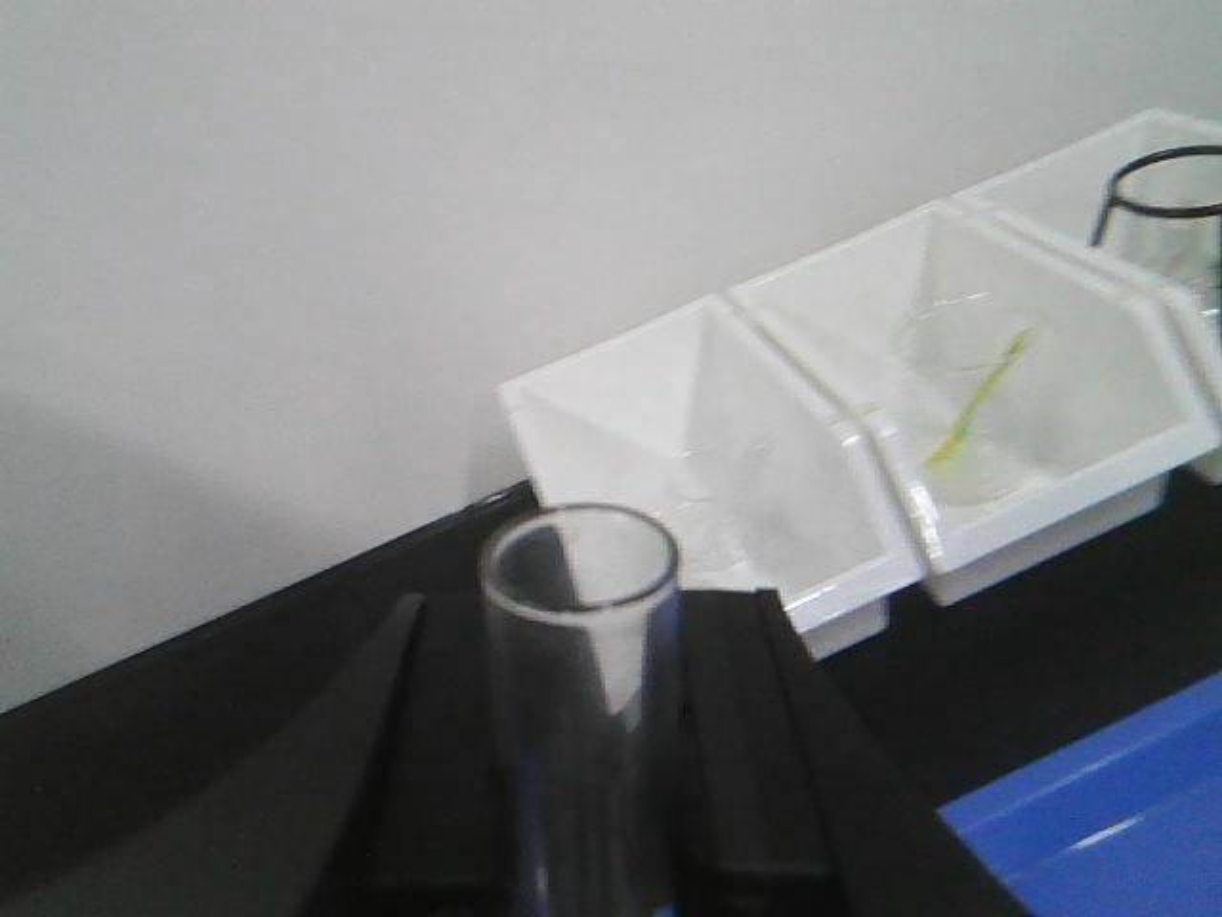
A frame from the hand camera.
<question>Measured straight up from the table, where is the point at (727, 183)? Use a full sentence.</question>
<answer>The point at (727, 183) is 15.3cm above the table.</answer>
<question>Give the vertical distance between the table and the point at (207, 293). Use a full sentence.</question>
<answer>Relative to the table, the height of the point at (207, 293) is 22.2cm.</answer>
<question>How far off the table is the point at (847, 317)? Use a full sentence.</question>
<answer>Measured up from the table, the point at (847, 317) is at 5.9cm.</answer>
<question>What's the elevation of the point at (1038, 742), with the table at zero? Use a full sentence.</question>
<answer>Relative to the table, the height of the point at (1038, 742) is 0.0cm.</answer>
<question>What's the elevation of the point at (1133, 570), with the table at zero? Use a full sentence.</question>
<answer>The point at (1133, 570) is 0.0cm above the table.</answer>
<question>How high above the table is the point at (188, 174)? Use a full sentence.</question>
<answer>Relative to the table, the height of the point at (188, 174) is 29.1cm.</answer>
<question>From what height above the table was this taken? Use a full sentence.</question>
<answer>The lens's height over the table is 41.1cm.</answer>
